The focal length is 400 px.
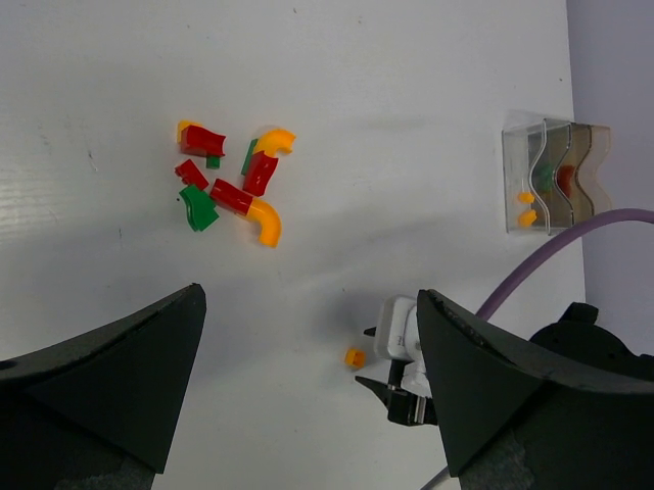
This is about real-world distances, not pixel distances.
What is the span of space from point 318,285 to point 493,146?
1.165 ft

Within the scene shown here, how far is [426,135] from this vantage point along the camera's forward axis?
1.580 ft

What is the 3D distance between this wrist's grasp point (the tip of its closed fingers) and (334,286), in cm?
25.4

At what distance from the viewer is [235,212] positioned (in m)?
0.327

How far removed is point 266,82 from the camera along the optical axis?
1.146 ft

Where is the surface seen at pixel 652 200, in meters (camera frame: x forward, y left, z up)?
(0.703, -0.582, 0.084)

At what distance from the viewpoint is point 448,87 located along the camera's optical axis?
50.4 cm

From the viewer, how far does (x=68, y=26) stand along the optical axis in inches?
10.26

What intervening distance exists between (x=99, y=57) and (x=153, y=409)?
0.865 feet

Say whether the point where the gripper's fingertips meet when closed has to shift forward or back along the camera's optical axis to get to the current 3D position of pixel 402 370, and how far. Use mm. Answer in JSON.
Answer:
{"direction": "forward", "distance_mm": 105}

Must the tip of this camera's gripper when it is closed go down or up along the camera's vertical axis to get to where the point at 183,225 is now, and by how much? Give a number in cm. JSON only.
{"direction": "up", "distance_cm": 3.5}

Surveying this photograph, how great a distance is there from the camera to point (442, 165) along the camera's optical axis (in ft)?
1.649

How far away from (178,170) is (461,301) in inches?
15.59

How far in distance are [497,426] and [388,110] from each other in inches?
16.07

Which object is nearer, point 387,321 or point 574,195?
point 387,321

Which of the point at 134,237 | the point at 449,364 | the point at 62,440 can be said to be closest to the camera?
the point at 62,440

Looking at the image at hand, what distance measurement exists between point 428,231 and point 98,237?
0.354 m

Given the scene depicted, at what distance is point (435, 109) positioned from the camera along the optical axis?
19.33 inches

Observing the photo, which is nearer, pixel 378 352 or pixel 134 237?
pixel 378 352

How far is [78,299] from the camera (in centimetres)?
26.9

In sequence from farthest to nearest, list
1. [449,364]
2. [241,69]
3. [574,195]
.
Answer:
[574,195] → [241,69] → [449,364]

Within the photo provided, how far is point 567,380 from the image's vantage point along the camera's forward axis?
0.221 feet

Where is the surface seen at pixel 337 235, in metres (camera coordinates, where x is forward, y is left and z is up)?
(0.403, -0.012, 0.012)

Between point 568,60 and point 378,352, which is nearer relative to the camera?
point 378,352

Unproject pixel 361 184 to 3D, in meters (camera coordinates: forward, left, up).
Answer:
(0.419, -0.037, 0.066)

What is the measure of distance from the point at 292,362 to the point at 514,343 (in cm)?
30.4

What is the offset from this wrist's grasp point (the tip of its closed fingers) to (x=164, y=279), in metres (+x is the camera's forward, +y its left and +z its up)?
(0.153, 0.117, -0.006)
